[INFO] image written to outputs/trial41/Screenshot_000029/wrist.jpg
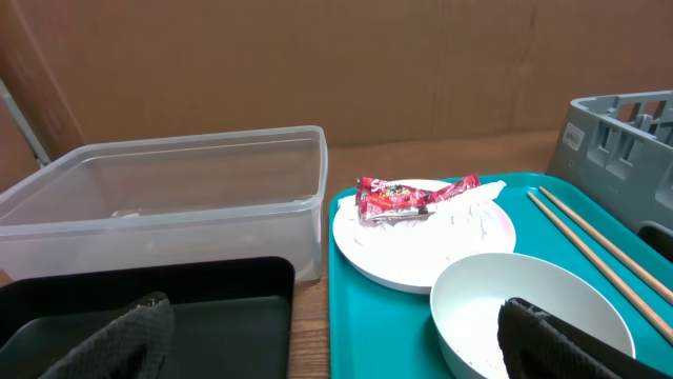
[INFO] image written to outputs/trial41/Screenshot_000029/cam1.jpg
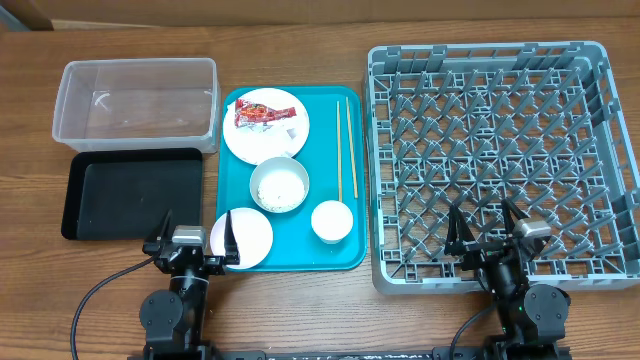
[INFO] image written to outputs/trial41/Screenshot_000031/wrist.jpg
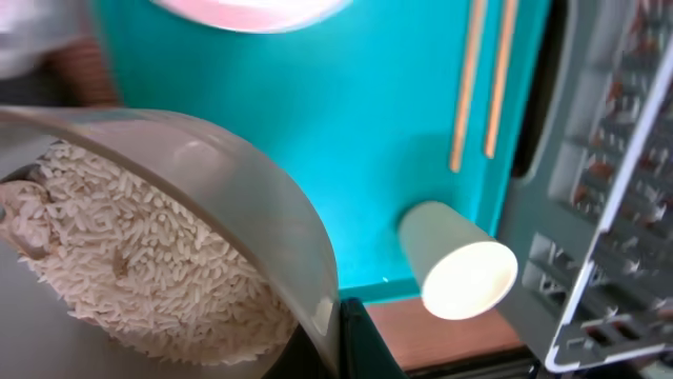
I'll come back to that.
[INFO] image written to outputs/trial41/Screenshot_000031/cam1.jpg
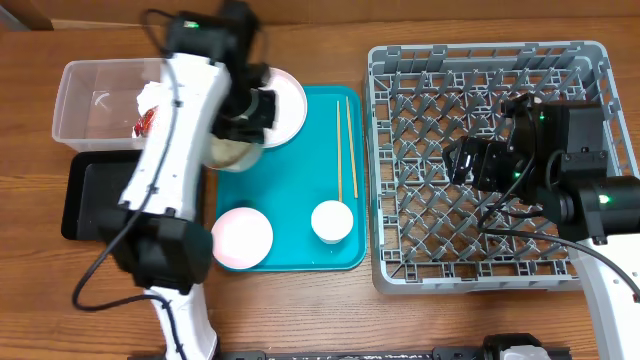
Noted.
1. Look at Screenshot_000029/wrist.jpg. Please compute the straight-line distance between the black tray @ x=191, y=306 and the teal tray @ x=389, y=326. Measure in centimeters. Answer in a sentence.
The distance is about 18 centimeters.
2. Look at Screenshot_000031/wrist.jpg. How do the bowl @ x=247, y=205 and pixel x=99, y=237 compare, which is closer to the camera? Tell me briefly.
The bowl @ x=247, y=205, it seems.
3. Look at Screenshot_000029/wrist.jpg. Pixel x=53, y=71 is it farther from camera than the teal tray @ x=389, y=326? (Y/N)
Y
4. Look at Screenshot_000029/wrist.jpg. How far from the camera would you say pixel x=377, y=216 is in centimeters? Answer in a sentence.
I'd say 35 centimeters.
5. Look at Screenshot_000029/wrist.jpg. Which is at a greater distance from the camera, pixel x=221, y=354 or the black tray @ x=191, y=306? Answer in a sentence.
The more distant is the black tray @ x=191, y=306.
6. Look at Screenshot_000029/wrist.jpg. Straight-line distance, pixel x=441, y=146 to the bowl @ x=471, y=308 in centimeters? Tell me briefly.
Around 37 centimeters.
